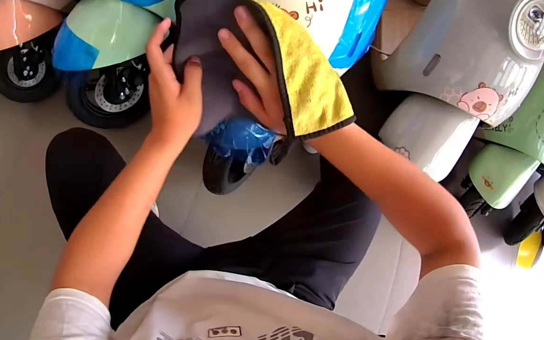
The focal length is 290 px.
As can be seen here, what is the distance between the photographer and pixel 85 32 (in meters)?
0.64

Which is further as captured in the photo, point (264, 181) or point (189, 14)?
point (264, 181)

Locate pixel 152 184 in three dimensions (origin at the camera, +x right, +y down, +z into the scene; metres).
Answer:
(-0.154, 0.021, 0.354)

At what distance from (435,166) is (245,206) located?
0.63 m

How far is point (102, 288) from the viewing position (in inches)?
12.77

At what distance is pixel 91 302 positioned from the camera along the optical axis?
0.922 ft

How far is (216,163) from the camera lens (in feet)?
2.35

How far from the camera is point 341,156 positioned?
35.0 centimetres

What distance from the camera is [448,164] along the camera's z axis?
28.24 inches

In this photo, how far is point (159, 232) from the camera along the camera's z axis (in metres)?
0.51

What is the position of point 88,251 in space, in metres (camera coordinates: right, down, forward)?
(-0.233, 0.115, 0.311)

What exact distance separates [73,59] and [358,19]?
75.3cm

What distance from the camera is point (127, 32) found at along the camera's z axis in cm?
67.2

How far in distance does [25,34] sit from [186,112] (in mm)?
1040

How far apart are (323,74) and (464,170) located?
37.63 inches

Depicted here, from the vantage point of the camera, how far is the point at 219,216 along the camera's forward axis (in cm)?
97.6

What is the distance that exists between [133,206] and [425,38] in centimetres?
67.7

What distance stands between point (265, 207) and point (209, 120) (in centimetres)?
60.1

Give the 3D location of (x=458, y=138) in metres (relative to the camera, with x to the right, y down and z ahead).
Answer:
(0.491, -0.064, 0.640)
